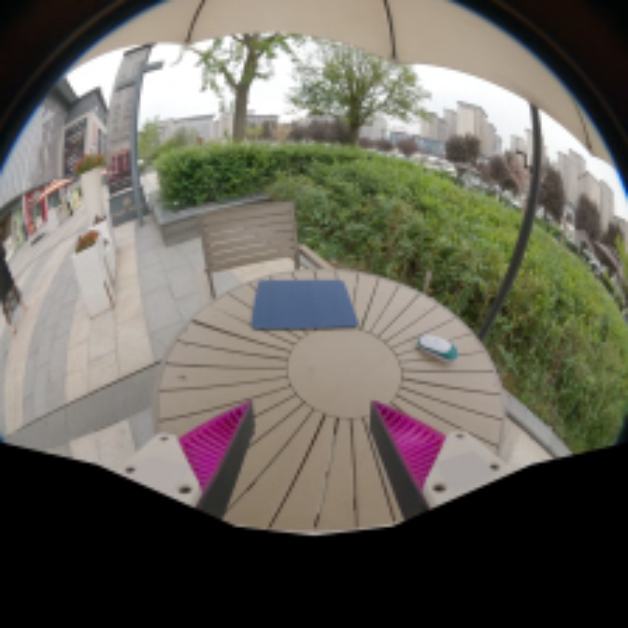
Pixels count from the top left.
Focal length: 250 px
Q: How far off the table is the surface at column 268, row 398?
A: 0.0 centimeters
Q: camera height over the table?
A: 39.7 centimeters
